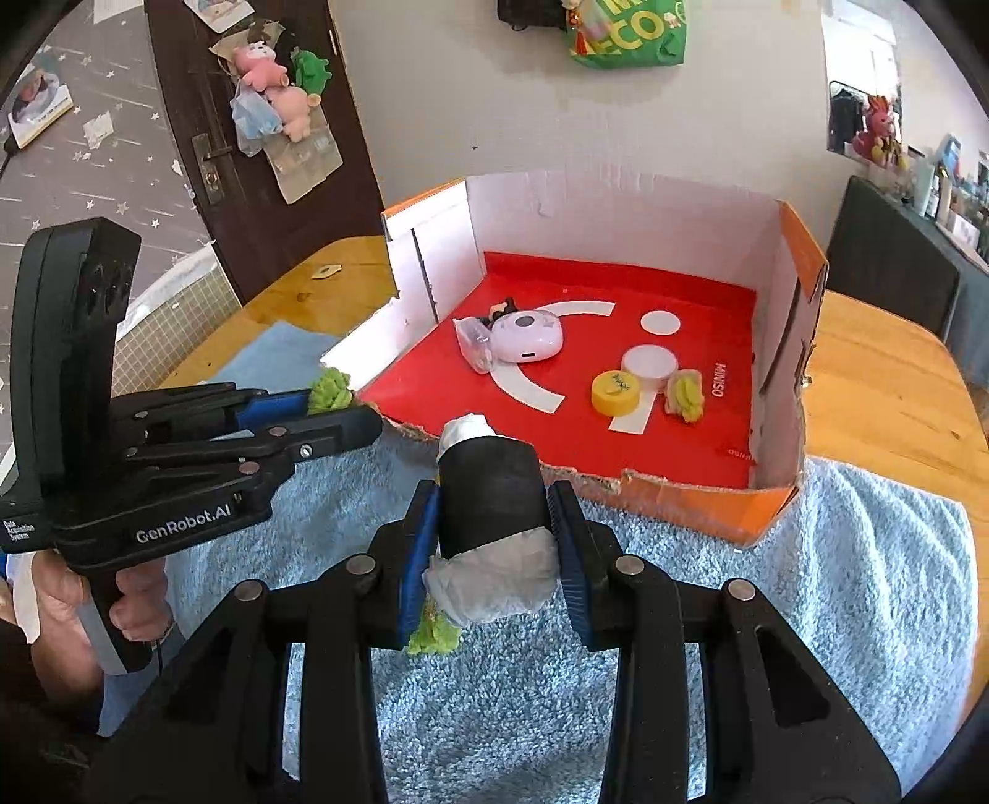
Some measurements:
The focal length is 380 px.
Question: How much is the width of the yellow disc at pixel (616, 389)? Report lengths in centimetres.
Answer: about 2.9 cm

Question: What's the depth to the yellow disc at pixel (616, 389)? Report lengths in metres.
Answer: about 0.219 m

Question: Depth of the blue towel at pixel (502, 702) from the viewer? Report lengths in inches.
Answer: about 4.8 in

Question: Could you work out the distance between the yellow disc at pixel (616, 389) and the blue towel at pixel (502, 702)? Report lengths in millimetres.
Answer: about 178 mm

